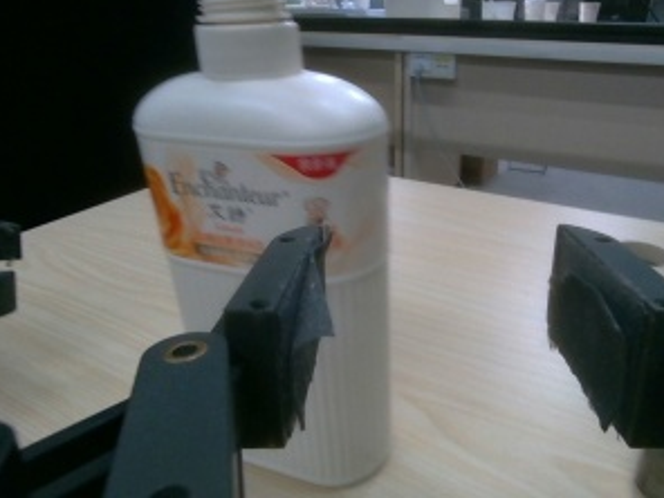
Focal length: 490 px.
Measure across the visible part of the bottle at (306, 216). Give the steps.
Physical size ≈ 9.1 cm
Opposite edges: (167, 252), (386, 196)
Size in pixels = √((386 − 167)² + (252 − 196)²) = 226 px
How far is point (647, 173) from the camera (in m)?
1.479
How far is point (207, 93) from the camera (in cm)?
17.0
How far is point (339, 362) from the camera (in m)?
0.203
